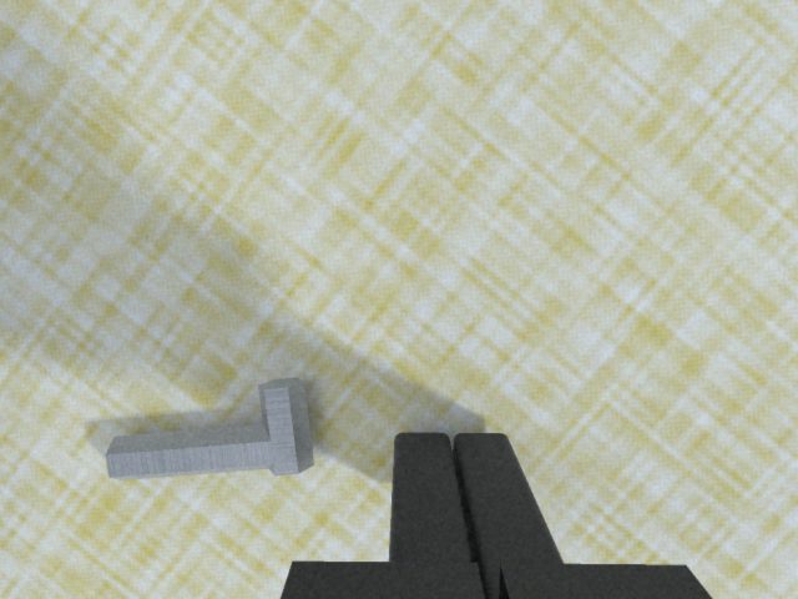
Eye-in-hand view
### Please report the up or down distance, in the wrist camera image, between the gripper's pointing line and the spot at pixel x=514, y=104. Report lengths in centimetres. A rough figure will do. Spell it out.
Up by eight centimetres

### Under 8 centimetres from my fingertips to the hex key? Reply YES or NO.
YES

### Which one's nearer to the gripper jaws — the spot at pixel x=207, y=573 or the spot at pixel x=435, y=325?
The spot at pixel x=435, y=325

